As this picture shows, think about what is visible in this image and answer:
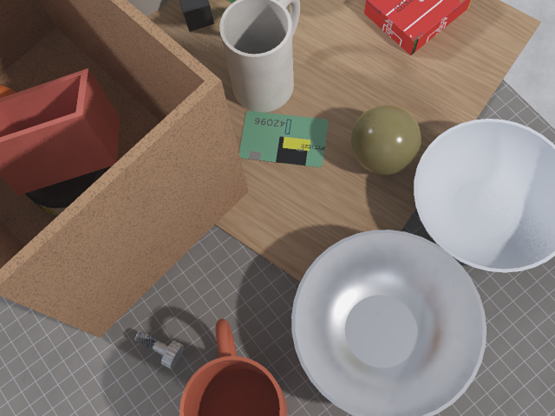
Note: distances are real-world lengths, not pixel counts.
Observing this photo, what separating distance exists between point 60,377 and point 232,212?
22.3 centimetres

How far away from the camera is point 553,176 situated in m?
0.61

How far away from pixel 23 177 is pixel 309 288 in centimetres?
27.2

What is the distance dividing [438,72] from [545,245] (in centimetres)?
21.3

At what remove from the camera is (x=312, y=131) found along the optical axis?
0.66 metres

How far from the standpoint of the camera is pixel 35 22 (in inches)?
27.00

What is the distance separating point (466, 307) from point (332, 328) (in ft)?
0.40

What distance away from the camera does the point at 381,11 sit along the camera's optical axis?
2.213ft

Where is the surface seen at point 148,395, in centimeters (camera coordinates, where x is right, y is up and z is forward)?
(-11.8, -17.2, 58.9)

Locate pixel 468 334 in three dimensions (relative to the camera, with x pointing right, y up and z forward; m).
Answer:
(0.164, -0.109, 0.555)

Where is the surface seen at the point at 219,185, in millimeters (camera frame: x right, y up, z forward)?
(-51, 20, 573)

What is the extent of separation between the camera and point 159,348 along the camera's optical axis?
586 millimetres

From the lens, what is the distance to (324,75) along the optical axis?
0.68m

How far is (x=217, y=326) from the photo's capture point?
0.53m

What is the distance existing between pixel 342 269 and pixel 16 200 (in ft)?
1.10

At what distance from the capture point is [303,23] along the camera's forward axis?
0.70 meters

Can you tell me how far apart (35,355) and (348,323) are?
0.969 ft

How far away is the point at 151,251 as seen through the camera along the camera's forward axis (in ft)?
1.82
